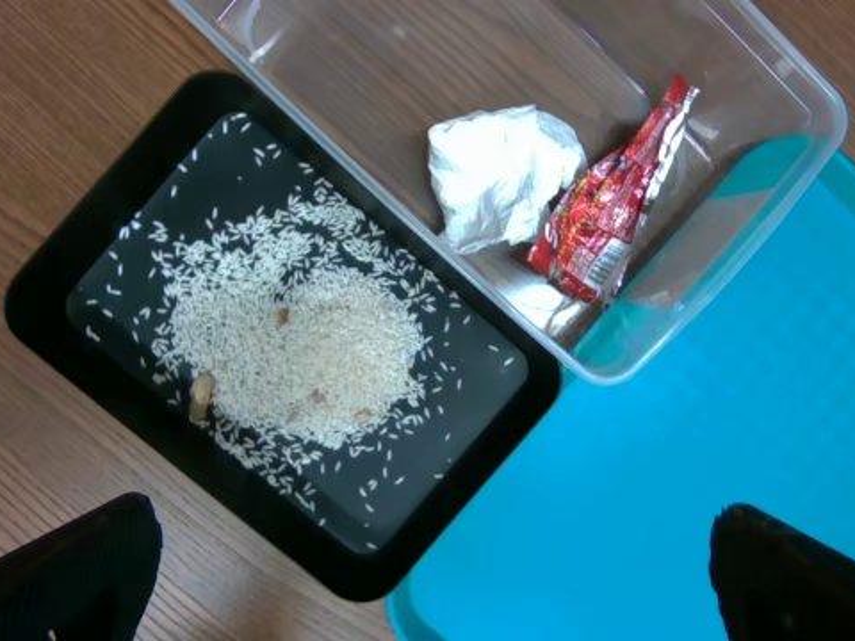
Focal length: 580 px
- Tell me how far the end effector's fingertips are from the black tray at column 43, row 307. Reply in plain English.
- Straight-line range from the fingertips to the black tray at column 43, row 307: 0.332 meters.
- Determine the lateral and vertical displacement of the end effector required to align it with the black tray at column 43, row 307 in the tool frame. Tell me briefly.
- Go 0.229 meters left and 0.066 meters down.
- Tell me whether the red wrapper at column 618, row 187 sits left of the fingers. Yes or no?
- no
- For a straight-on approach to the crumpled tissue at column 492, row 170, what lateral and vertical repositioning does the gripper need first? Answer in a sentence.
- Getting the TCP in line with the crumpled tissue at column 492, row 170 takes 0.030 meters right and 0.008 meters up.
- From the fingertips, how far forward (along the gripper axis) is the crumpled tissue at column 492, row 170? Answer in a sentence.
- To be level with the crumpled tissue at column 492, row 170, the gripper must still advance 0.252 meters.
